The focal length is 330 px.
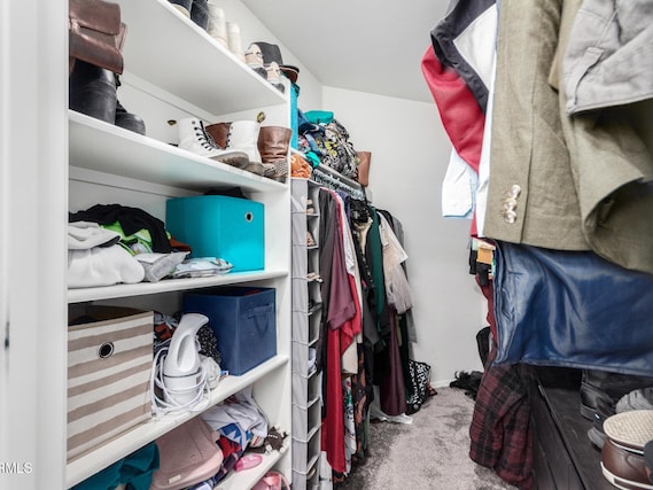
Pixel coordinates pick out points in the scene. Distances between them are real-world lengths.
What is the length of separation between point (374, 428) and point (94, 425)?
6.50 feet

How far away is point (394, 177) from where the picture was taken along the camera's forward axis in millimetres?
2827

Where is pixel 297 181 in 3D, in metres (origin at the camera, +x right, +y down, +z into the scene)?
(-0.12, -0.27, 1.42)

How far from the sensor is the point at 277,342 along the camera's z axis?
1.38 meters

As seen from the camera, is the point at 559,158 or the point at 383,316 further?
the point at 383,316

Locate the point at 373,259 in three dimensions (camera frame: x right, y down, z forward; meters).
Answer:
(0.28, 0.09, 2.00)

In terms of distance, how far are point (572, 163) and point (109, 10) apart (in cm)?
81

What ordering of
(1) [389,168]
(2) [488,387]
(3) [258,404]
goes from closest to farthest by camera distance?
(3) [258,404], (2) [488,387], (1) [389,168]

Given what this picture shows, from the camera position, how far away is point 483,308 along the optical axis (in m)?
2.95

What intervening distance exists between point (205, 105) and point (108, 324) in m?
0.95

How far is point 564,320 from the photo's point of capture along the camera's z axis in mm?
511

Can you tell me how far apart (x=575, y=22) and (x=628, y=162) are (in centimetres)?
19

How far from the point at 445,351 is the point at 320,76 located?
96.1 inches

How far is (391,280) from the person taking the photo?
7.63 ft

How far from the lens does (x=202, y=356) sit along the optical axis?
1.06 metres

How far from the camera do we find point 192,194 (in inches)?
53.0

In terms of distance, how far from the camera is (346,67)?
2290 millimetres

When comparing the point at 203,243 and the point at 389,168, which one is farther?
the point at 389,168

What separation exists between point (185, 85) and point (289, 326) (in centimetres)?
98

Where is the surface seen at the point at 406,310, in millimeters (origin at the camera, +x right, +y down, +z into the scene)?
(587, 480, 2469)

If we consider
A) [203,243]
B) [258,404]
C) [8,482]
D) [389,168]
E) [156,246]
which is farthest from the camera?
[389,168]

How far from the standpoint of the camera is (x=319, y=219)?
5.22 ft

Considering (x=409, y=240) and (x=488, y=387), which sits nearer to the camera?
(x=488, y=387)
